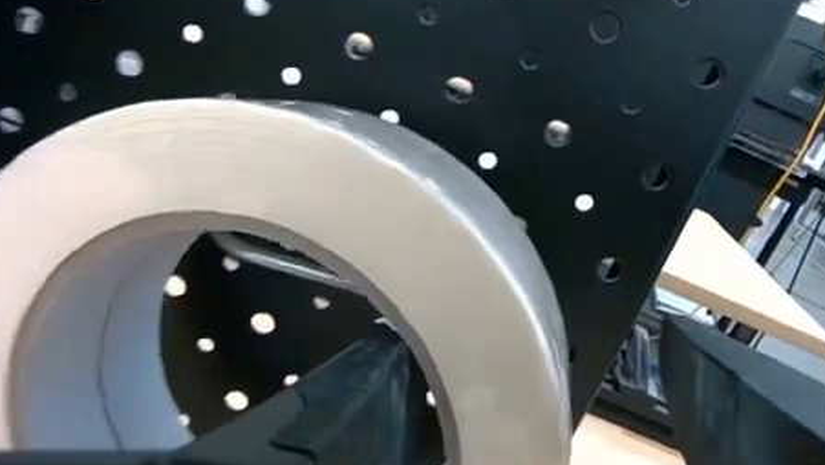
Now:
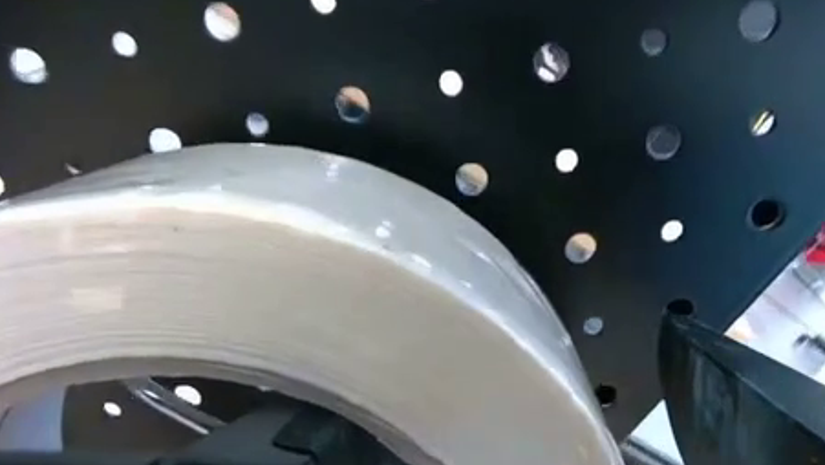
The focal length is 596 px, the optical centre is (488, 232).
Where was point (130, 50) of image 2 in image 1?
[198, 31]
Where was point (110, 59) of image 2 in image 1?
[185, 40]
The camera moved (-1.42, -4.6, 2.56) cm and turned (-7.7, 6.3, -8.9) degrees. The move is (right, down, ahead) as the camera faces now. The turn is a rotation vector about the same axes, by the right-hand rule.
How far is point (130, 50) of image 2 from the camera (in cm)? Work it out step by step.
Match in image 1: (198, 31)
Lens distortion: small
Corrected for the turn = (198, 31) rotated by (7.7, -6.3, 8.9) degrees = (136, -134)
Shift in y = -134 - 50 = -184 px
Pixels from centre = -134 - 232 = -366 px
Depth = (focal length * move down - pixels from centre * move ahead) / shift = (596 * (-4.6) - (-366) * 2.56) / (-184) = (-2741.6 - (-936.96)) / (-184) = -1804.64 / (-184) = 9.8 cm
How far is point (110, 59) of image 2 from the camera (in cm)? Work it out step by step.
Match in image 1: (185, 40)
Lens distortion: small
Corrected for the turn = (185, 40) rotated by (7.7, -6.3, 8.9) degrees = (120, -126)
Shift in y = -126 - 59 = -185 px
Pixels from centre = -126 - 232 = -358 px
Depth = (focal length * move down - pixels from centre * move ahead) / shift = (596 * (-4.6) - (-358) * 2.56) / (-185) = (-2741.6 - (-916.48)) / (-185) = -1825.12 / (-185) = 9.9 cm
